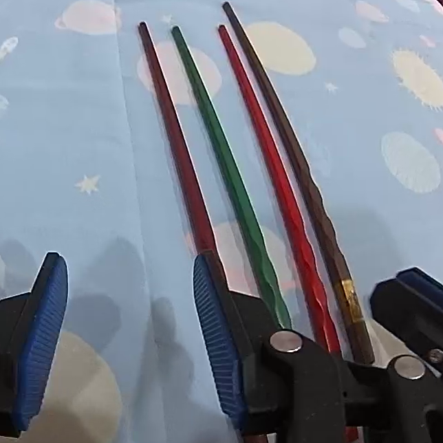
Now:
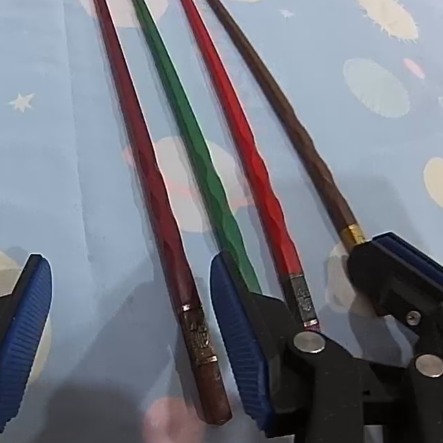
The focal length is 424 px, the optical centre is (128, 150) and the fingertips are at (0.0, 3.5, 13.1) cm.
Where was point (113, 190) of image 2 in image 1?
[177, 277]
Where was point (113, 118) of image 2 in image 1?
[175, 203]
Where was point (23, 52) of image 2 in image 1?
[85, 129]
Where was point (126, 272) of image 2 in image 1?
[185, 352]
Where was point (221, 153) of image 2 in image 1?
[272, 237]
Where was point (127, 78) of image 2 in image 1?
[187, 160]
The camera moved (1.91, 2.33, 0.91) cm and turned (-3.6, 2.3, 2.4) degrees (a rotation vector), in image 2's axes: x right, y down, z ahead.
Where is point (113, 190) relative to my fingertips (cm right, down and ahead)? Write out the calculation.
Same point in image 1: (177, 277)
Lens distortion: too large to triangulate
Estimated depth ≈ 15.1 cm
Right of the camera = (x − centre x) × depth / focal length = (113 − 128) × 15.1 / 424 = -0.5 cm
Down from the camera = (y − centre y) × depth / focal length = (190 − 150) × 15.1 / 424 = 1.4 cm
From the fingertips = (right, down, depth) − fingertips = (-0.5, 1.4, 15.1) − (0.0, 3.5, 13.1) = (-0.5, -2.1, 2.0) cm
Between the fingers? no
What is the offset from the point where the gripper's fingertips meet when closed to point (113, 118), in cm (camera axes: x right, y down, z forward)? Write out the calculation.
Same point in image 1: (175, 203)
Lens distortion: small
Without the rotation = (175, 203) rotated by (3.6, -2.3, -2.4) degrees = (159, 174)
Parallax in y = 174 − 118 = 56 px
Pixels from centre = 174 − 150 = 24 px
Depth = (focal length × move down − pixels from centre × move ahead) / parallax = (424 × 2.33 − 24 × 0.91) / 56 = (987.92 − 21.84) / 56 = 966.08 / 56 = 17.3 cm
Right of the camera = (x − centre x) × depth / focal length = (113 − 128) × 17.3 / 424 = -0.6 cm
Down from the camera = (y − centre y) × depth / focal length = (118 − 150) × 17.3 / 424 = -1.3 cm
From the fingertips = (right, down, depth) − fingertips = (-0.6, -1.3, 17.3) − (0.0, 3.5, 13.1) = (-0.6, -4.8, 4.2) cm
Between the fingers? no
